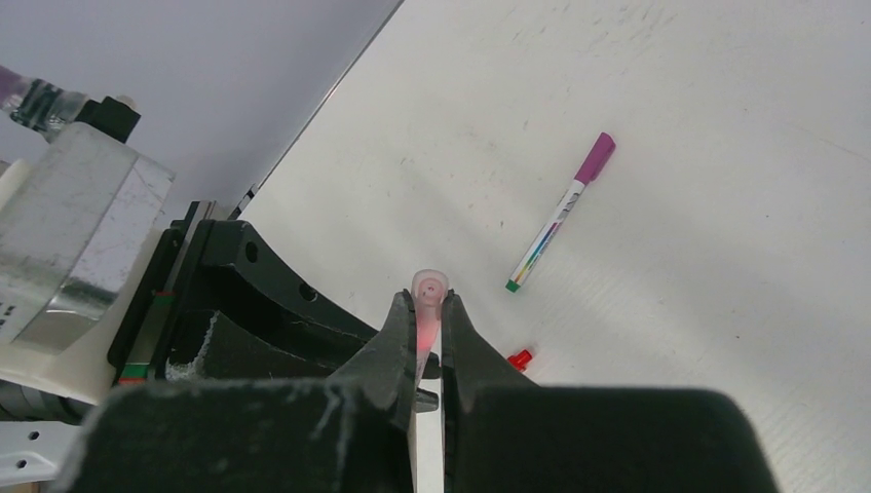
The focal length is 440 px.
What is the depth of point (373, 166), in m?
0.46
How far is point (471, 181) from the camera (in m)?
0.40
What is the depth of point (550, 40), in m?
0.39
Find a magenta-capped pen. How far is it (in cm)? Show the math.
Position in the image: (603, 148)
Endpoints: (513, 291), (610, 136)
Span in pixels = sqrt((610 - 513)^2 + (291 - 136)^2) = 183 px
Real span: about 13.9 cm
Depth = focal length * real span / span in pixels = 440 * 13.9 / 183 = 33.4 cm
